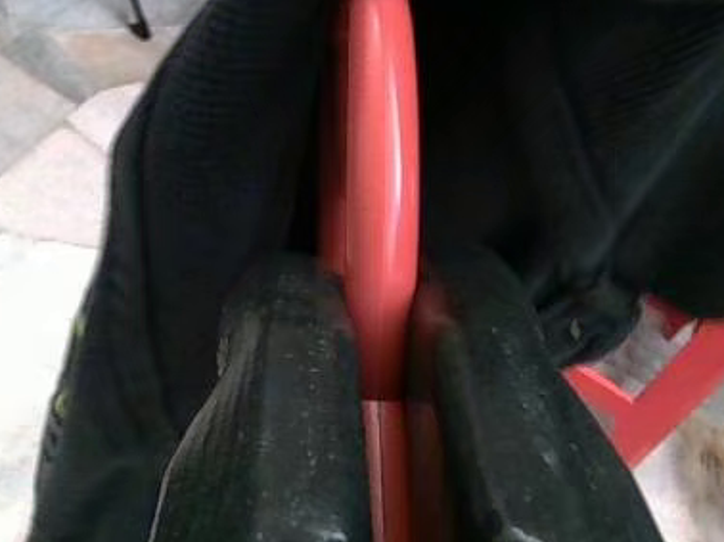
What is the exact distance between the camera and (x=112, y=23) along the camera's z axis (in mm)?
1256

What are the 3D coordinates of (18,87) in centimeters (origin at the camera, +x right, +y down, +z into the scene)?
(-51.4, -27.5, 111.2)

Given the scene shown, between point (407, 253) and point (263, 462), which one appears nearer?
point (263, 462)

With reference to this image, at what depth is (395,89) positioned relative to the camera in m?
0.088

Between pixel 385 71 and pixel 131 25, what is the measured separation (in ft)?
4.257

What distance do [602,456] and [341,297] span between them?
0.032 meters

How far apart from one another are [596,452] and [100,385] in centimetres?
10.1

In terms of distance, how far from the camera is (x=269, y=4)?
0.093 m

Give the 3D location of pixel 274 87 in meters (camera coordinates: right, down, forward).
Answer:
(-0.012, -0.024, 0.100)

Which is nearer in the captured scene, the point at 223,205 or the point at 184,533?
the point at 184,533

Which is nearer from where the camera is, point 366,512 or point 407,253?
point 366,512

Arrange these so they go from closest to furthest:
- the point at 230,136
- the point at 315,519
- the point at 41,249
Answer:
1. the point at 315,519
2. the point at 230,136
3. the point at 41,249

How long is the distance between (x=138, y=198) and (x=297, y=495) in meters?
0.070

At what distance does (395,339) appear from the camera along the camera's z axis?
8.5 centimetres

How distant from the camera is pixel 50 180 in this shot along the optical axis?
1031 mm

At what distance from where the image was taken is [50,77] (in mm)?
1143

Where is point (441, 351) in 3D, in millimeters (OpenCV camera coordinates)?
(7, 7, 73)

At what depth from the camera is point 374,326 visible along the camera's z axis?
8.5 cm

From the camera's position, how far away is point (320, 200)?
0.109 m

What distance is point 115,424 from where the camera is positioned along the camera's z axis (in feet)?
0.472

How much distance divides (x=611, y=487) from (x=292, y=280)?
0.037m

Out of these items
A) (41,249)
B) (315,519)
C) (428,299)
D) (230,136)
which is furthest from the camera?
(41,249)
